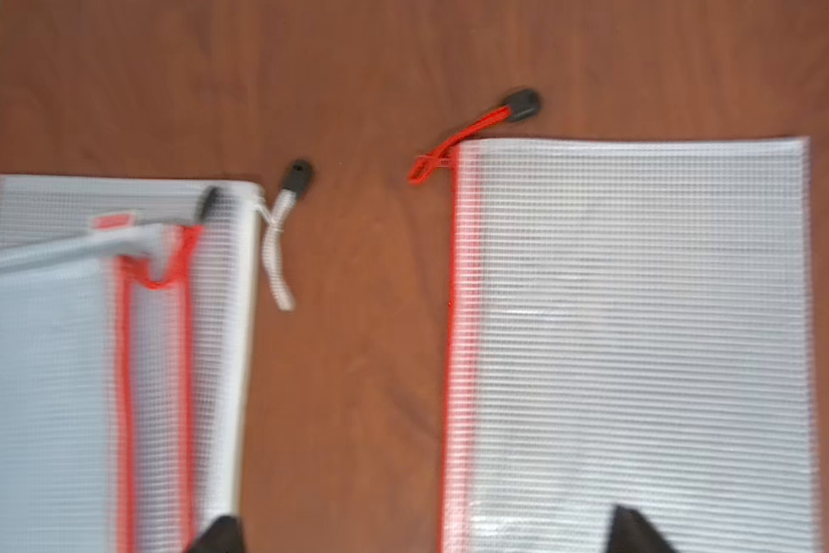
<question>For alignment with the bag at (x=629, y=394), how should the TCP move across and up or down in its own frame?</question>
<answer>9.7 cm to the right, 9.5 cm down</answer>
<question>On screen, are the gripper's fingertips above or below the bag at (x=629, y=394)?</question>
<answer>below</answer>
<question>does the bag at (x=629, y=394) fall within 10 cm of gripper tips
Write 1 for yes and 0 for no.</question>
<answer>0</answer>
